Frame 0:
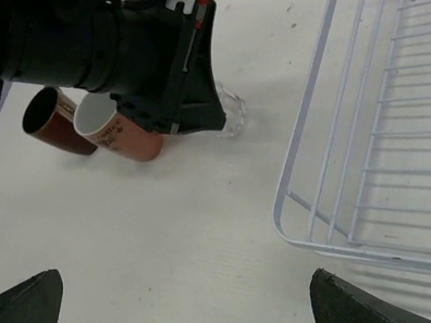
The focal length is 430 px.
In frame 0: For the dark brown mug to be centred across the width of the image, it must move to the right.
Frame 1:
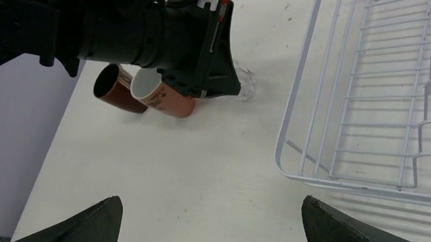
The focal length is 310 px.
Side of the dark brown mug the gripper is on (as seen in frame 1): right
